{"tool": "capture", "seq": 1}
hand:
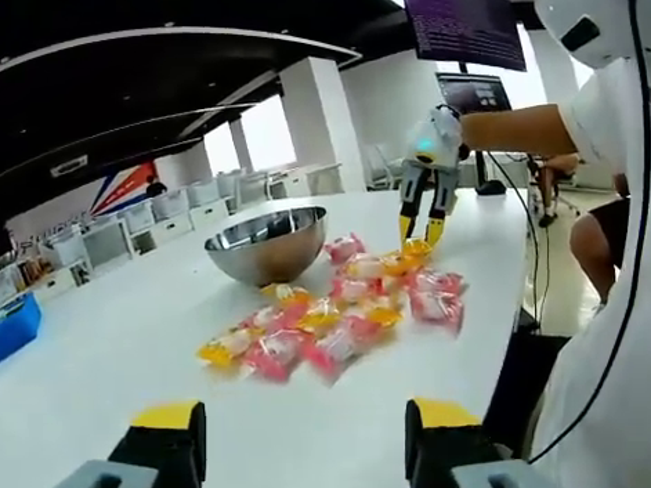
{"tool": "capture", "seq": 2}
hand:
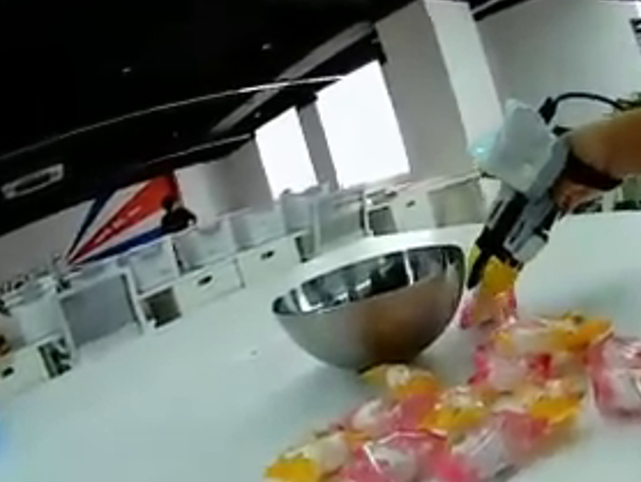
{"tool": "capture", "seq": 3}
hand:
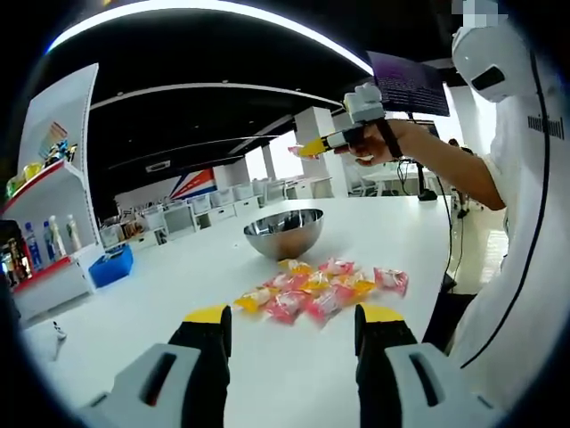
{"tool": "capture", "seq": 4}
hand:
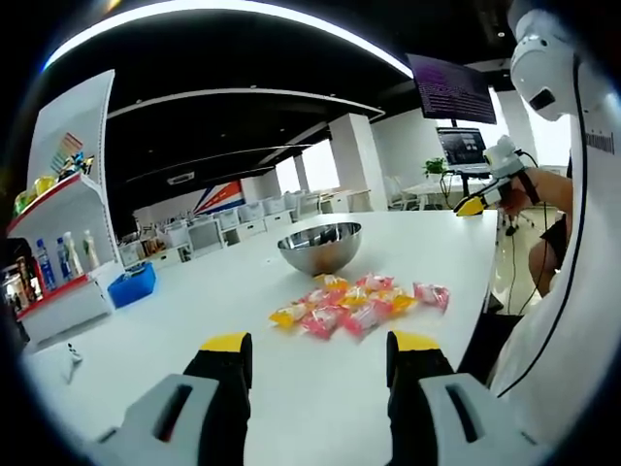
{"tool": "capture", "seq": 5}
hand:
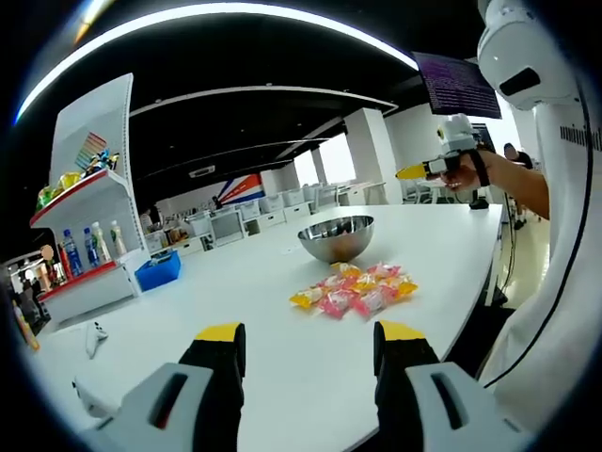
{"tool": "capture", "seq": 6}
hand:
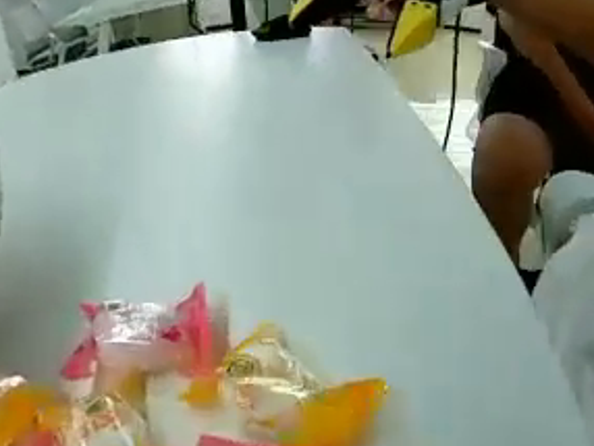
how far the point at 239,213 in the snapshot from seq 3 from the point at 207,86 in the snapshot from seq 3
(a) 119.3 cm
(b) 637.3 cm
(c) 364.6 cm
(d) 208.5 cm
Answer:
d
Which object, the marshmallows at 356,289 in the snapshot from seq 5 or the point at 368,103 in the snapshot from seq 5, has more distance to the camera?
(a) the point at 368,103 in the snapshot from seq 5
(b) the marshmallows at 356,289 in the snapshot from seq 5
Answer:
a
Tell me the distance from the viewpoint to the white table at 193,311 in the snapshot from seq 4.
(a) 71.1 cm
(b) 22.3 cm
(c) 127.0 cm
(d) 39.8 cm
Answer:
d
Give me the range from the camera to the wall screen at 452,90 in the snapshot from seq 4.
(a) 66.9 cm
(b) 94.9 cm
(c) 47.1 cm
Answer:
a
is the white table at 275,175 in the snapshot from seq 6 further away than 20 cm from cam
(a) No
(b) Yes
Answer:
b
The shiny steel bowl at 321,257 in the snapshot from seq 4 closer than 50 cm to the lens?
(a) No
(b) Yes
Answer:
b
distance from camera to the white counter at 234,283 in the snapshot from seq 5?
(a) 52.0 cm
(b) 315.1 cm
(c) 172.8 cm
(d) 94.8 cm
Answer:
a
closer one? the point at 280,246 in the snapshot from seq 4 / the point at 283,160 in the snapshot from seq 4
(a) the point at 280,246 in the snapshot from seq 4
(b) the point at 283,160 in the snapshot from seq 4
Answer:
a
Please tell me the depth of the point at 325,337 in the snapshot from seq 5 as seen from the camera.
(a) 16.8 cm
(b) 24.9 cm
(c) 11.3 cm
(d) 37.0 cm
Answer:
b
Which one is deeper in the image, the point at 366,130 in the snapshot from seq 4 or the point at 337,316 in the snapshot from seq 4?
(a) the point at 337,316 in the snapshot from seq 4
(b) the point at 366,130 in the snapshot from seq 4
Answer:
b
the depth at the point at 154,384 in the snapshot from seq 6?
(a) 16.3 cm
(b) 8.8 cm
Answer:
a
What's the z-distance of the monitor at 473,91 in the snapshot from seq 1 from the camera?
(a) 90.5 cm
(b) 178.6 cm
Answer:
a
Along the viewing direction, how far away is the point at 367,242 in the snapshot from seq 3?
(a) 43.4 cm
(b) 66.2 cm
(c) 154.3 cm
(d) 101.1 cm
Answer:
a
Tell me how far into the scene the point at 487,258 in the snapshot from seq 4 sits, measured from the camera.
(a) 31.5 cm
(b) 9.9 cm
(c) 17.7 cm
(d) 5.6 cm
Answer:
a
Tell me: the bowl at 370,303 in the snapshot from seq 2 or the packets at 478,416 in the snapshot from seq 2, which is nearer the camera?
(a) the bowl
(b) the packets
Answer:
b
